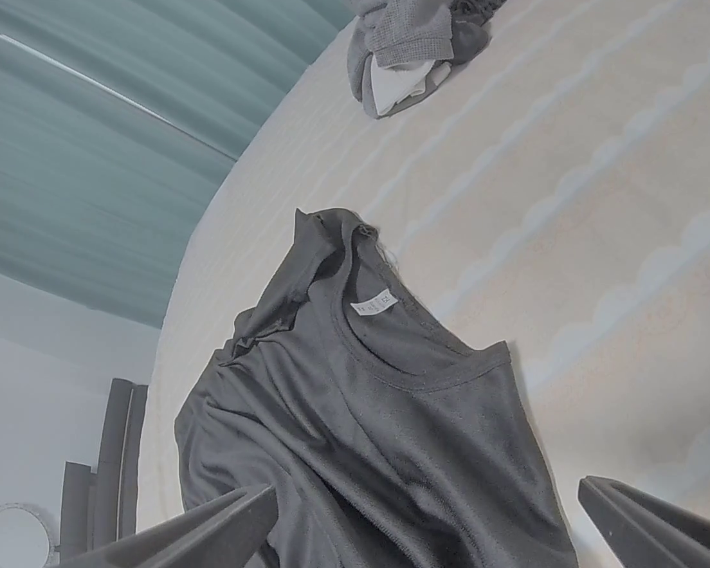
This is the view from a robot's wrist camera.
The point at [644, 450] lies at roughly 92mm from the camera.
The direct distance between the point at [249, 163] and the point at [464, 296] works out to 1048mm.
Depth-wise, of the point at [196, 381] and the point at [612, 49], the nearer is the point at [612, 49].
